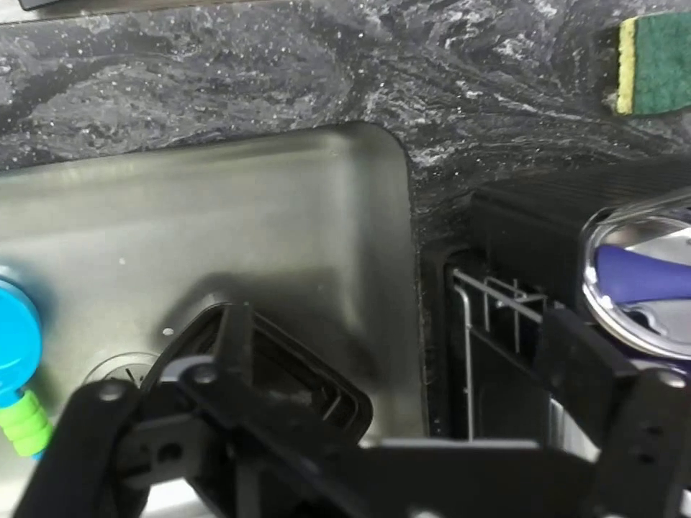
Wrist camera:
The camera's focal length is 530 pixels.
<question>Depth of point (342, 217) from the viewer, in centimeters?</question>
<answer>54.2</answer>
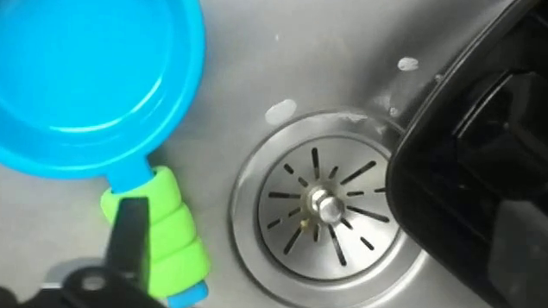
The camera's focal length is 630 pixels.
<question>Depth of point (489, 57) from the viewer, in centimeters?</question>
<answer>32.7</answer>
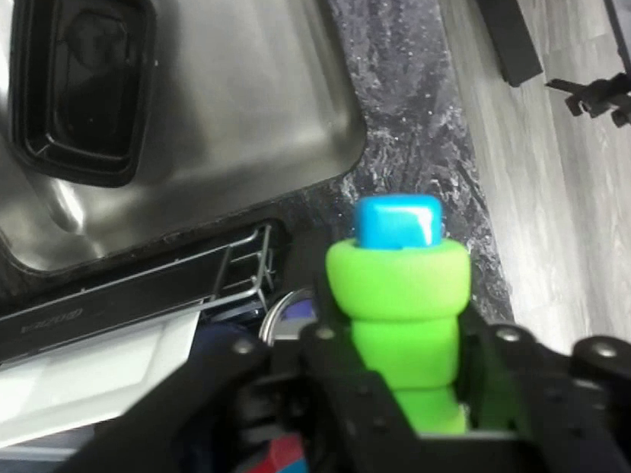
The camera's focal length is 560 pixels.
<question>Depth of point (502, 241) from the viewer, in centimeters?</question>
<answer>155.2</answer>
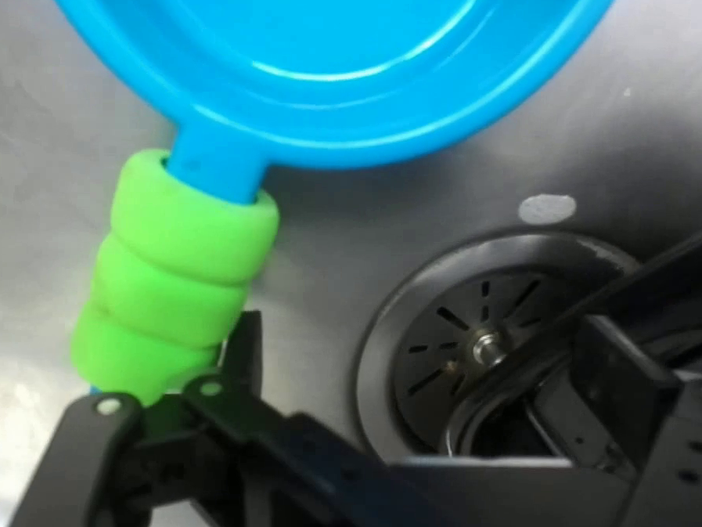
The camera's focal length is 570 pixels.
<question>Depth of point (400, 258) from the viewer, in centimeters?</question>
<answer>17.2</answer>
